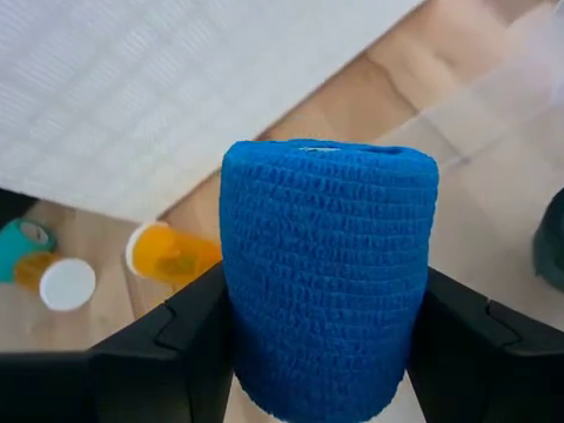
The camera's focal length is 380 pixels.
Operator: camera to the spot at [154, 336] distance pls
I need it in centimetres.
Robot: Around 6.2 centimeters.
Operator: Camera-to-spot at [260, 18] range? I need it in centimetres.
Robot: Its depth is about 23.0 centimeters.
Operator: How far is the spot at [139, 169] to the spot at [407, 208]? I need it in centimetres.
Robot: Around 24.6 centimeters.
Operator: What's the distance from my viewpoint to the spot at [80, 41]? I need it in centimetres.
Robot: The camera is 19.1 centimeters from the spot at [80, 41].
Operator: What's the distance from my viewpoint to the spot at [243, 106]? I need it in centimetres.
Robot: That's 28.0 centimeters.
Operator: From this vantage point, how far off is the spot at [176, 51]? I need it in centimetres.
Robot: I'd estimate 22.0 centimeters.
Operator: What's the distance from my viewpoint to the spot at [407, 208]? I need it in centimetres.
Robot: Roughly 7.1 centimeters from the viewpoint.
